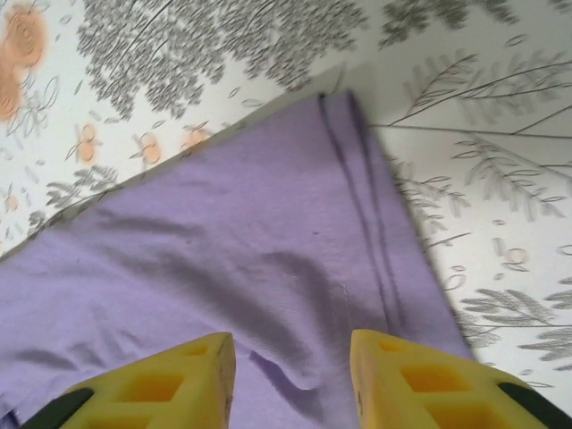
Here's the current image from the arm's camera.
**Question:** Compute the depth of the spot at (32, 139) in camera coordinates.
A) 8.2 in B) 3.8 in
**Answer:** A

**Question:** Could you check which is nearer to the camera, the spot at (450, 20) or the spot at (232, 49)?
A) the spot at (450, 20) B) the spot at (232, 49)
**Answer:** A

**Question:** Camera distance of the spot at (468, 382)?
A) 2.5 in B) 7.1 in C) 4.2 in D) 1.5 in
**Answer:** A

**Question:** The spot at (93, 38) or the spot at (22, 120), farther from camera?
A) the spot at (22, 120) B) the spot at (93, 38)
**Answer:** A

**Question:** Is the spot at (60, 122) less than 3.7 in away from where the picture was taken?
A) Yes B) No
**Answer:** B

